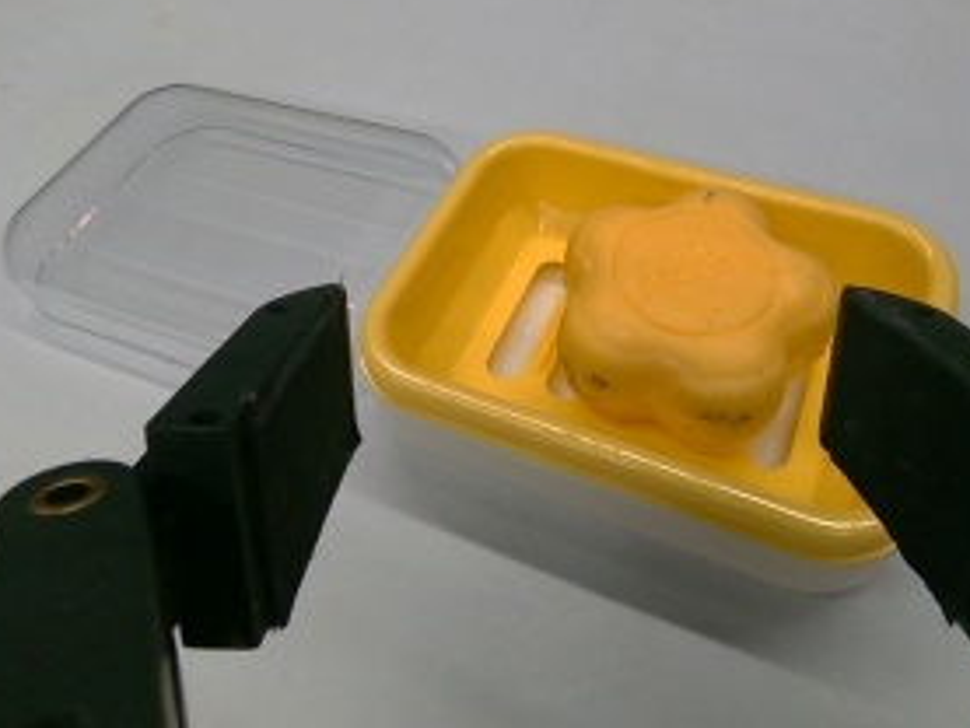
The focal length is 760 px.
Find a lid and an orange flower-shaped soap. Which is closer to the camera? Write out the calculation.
Lid: at (232, 197), depth ≈ 26.4 cm
Orange flower-shaped soap: at (698, 320), depth ≈ 16.4 cm
Compare the depths: 16.4 < 26.4
Closer to the camera: orange flower-shaped soap
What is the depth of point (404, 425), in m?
0.197
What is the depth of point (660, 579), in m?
0.177
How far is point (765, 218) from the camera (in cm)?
18.8
